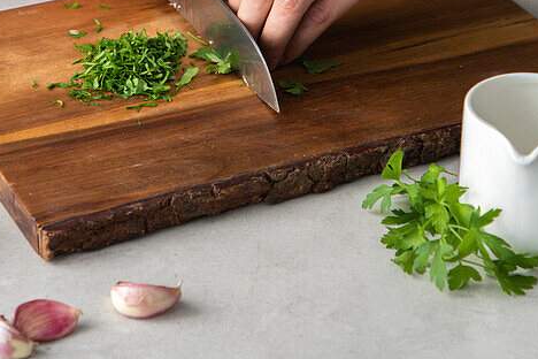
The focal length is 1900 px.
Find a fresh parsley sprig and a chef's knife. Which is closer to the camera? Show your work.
Fresh parsley sprig: pixel (445, 233), depth ≈ 114.2 cm
Chef's knife: pixel (213, 20), depth ≈ 135.5 cm
Comparison: 114.2 < 135.5
Closer: fresh parsley sprig
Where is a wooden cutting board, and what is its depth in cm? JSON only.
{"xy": [217, 113], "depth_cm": 128.3}
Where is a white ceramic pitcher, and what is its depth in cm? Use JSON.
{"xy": [531, 159], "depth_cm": 112.2}
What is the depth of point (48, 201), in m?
1.18
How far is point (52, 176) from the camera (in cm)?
121.1
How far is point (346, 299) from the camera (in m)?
1.13
